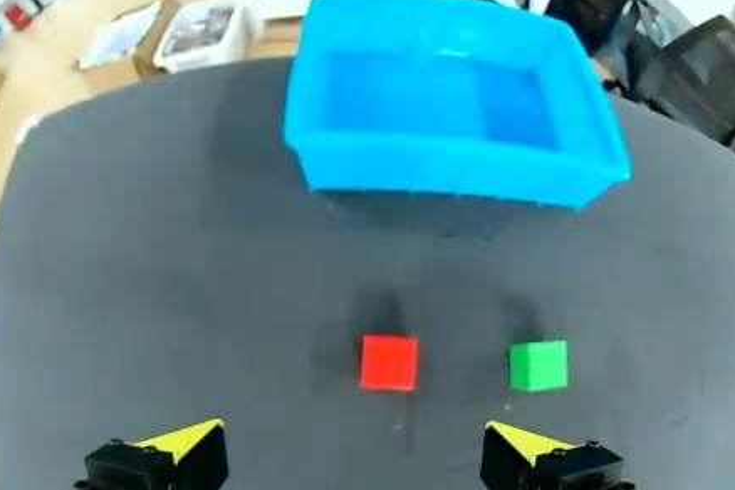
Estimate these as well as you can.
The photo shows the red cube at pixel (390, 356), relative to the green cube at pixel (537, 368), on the left.
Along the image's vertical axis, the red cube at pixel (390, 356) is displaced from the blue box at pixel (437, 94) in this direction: down.
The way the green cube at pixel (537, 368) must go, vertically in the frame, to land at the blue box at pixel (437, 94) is up.
